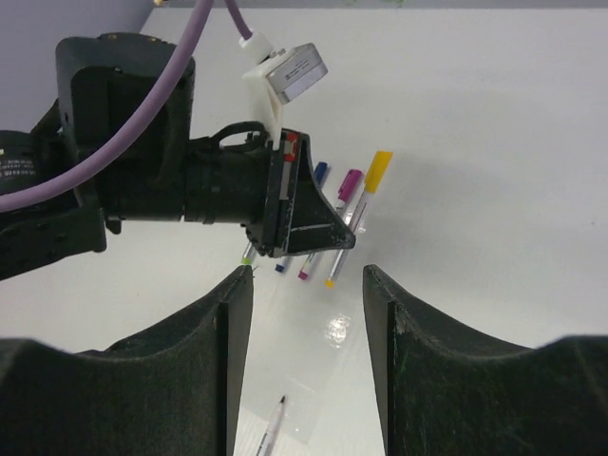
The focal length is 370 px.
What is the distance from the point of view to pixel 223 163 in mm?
264

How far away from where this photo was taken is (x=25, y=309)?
56.9 centimetres

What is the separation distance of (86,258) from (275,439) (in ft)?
1.281

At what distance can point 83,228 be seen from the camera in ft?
0.723

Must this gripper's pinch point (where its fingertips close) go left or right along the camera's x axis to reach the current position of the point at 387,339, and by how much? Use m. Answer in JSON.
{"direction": "right", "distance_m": 0.022}

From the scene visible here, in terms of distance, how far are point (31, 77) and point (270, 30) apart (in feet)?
1.314

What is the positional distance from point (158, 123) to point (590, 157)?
382 millimetres

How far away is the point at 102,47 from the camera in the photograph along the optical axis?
0.187 meters

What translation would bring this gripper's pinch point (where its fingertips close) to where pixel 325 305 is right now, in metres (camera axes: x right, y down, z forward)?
(0.017, 0.061, 0.250)

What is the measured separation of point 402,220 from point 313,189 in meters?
0.138

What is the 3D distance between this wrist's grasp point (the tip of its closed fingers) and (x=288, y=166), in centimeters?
13.8

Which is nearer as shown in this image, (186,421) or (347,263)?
(186,421)

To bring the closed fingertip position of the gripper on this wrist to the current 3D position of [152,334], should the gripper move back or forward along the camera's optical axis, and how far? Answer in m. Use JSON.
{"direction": "back", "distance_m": 0.068}

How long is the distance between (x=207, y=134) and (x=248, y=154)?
0.302m

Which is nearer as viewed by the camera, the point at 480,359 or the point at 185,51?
the point at 480,359

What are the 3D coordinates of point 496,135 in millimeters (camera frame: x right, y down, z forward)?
(197, -104, 392)

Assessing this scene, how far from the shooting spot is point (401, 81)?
45.8 cm

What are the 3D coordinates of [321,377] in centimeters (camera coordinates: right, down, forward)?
(1.1, 14.6, 37.6)

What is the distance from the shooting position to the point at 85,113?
192mm

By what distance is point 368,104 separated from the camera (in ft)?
1.524

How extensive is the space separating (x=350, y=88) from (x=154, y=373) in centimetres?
48.0

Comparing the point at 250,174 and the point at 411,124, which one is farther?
the point at 411,124

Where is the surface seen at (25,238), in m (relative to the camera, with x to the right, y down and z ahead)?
(-0.157, 0.003, 0.203)

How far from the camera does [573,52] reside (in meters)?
0.392

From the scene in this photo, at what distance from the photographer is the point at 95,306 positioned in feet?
1.695

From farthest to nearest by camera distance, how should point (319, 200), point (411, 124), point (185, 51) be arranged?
point (411, 124)
point (319, 200)
point (185, 51)

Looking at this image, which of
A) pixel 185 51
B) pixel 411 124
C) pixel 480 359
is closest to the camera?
pixel 480 359
